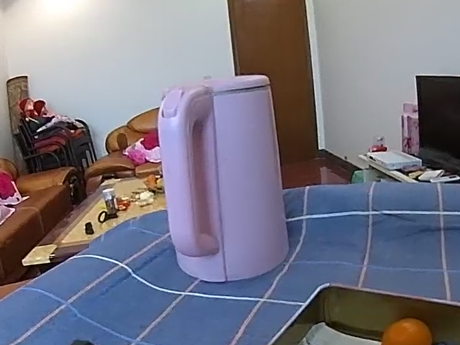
Measured end to end, the tall pink kettle at x=223, y=181 is approximately 21.2 cm.
From the lens, the tall pink kettle at x=223, y=181 is about 39.5 cm away.
